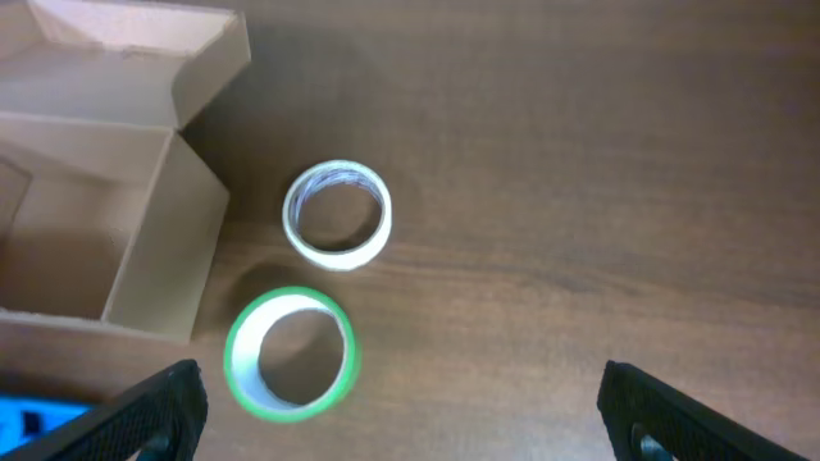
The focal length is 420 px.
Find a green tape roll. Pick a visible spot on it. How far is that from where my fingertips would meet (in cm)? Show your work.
Where the fingertips would meet: pixel (405, 381), depth ≈ 9.5 cm
Green tape roll: pixel (283, 301), depth ≈ 30.8 cm
Forward = object depth − fingertip depth = 30.8 − 9.5 = 21.3 cm
Right of the fingertips ≈ -9.1 cm
Down from the fingertips ≈ 1.9 cm
Distance = √(forward² + right² + down²) = √(21.3² + (-9.1)² + 1.9²) = 23.2 cm
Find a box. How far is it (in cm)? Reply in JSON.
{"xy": [115, 68], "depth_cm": 35.2}
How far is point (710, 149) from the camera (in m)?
0.396
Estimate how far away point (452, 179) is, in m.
0.384
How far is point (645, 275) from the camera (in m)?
0.353
